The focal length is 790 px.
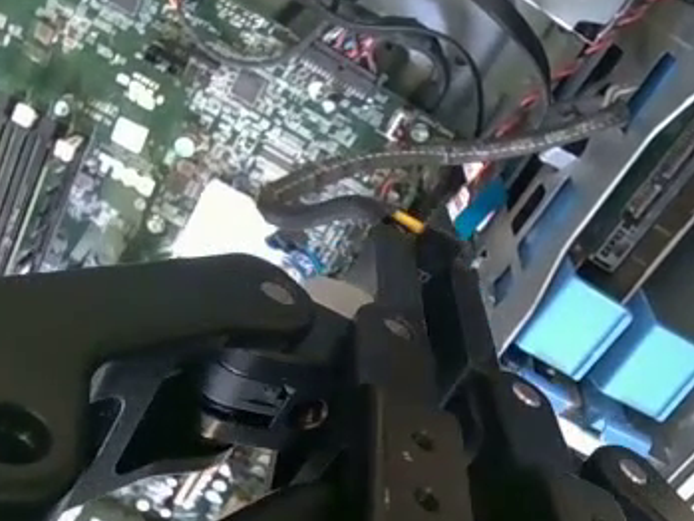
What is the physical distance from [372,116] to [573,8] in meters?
0.116

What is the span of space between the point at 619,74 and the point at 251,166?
0.166 metres

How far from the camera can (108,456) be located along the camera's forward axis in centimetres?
9.4

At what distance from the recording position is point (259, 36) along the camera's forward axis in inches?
12.95

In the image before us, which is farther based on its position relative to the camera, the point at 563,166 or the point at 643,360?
the point at 563,166

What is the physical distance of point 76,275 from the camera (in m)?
0.094

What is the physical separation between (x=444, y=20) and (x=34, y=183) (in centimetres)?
18.8

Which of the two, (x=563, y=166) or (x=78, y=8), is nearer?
(x=563, y=166)

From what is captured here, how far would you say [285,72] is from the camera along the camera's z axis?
33.3cm

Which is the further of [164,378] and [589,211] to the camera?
[589,211]

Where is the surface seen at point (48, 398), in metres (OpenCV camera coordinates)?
(-0.028, 0.013, 0.076)

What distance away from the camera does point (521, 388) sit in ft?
0.405

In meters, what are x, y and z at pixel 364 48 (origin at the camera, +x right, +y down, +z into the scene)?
(0.007, -0.084, 0.320)

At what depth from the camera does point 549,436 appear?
11.4 cm

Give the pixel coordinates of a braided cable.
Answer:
(337, 168)

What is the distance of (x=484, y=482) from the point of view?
110 millimetres

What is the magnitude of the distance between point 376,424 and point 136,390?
0.028 meters

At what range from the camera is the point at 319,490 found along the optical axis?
0.288 ft

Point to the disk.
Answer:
(685,181)
